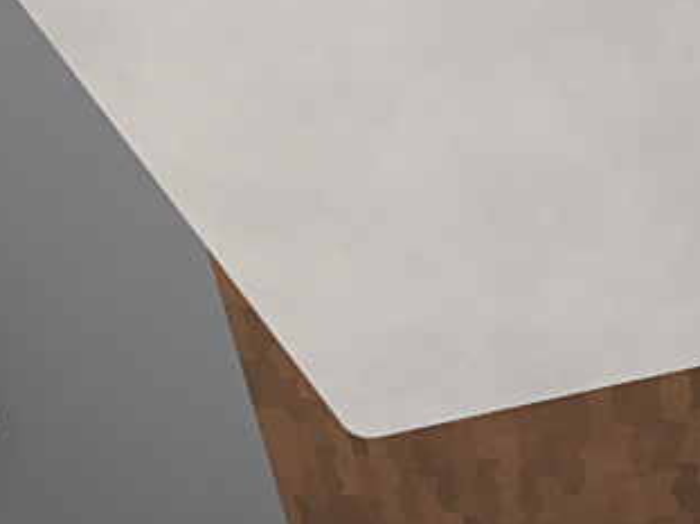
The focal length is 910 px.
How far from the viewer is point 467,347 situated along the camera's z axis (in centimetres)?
45.3

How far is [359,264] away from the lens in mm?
436

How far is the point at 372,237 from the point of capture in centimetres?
42.4

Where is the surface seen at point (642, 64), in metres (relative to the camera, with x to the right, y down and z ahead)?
(0.109, -0.074, 0.346)

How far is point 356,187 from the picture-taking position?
409mm

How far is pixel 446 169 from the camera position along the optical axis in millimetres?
393

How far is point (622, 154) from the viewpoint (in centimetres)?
37.0

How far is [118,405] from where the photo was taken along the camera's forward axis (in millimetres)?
1589

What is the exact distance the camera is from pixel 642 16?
0.34 metres

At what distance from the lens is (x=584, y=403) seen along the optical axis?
0.46 m
